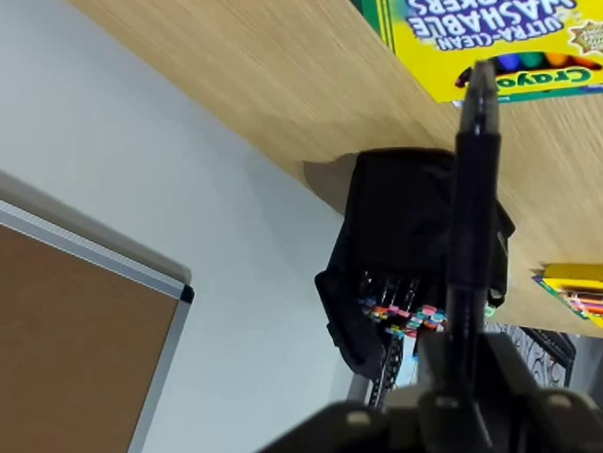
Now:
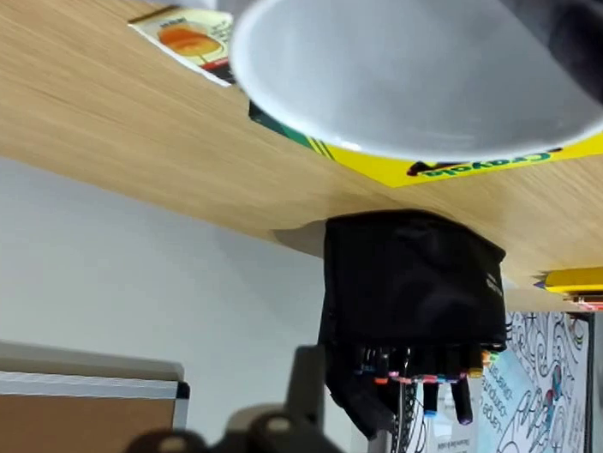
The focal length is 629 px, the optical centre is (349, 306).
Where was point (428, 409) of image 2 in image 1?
[416, 354]
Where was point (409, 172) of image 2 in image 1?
[457, 82]
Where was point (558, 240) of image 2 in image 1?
[568, 217]
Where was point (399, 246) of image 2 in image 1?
[424, 183]
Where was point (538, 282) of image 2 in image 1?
[536, 275]
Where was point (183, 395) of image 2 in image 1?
[187, 299]
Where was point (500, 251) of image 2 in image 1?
[511, 225]
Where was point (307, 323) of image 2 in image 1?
[311, 272]
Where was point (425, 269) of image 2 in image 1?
[443, 208]
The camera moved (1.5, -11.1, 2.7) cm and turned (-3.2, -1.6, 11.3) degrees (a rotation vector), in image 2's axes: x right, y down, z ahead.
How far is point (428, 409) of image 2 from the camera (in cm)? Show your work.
In image 1: (416, 354)
Lens distortion: small
Without the rotation = (416, 354) rotated by (3.2, 1.6, -11.3) degrees = (438, 303)
Shift in y = 303 − 409 = -106 px
Pixels from centre = 303 − 306 = -3 px
Depth = (focal length × move down − pixels from centre × move ahead) ÷ shift = (629 × (-11.1) − (-3) × 2.7) ÷ (-106) = (-6981.9 − (-8.1)) ÷ (-106) = -6973.8 ÷ (-106) = 65.8 cm
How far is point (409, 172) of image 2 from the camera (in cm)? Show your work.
In image 1: (457, 82)
Lens distortion: small
Without the rotation = (457, 82) rotated by (3.2, 1.6, -11.3) degrees = (427, 22)
Shift in y = 22 − 172 = -150 px
Pixels from centre = 22 − 306 = -284 px
Depth = (focal length × move down − pixels from centre × move ahead) ÷ shift = (629 × (-11.1) − (-284) × 2.7) ÷ (-150) = (-6981.9 − (-766.8)) ÷ (-150) = -6215.1 ÷ (-150) = 41.4 cm
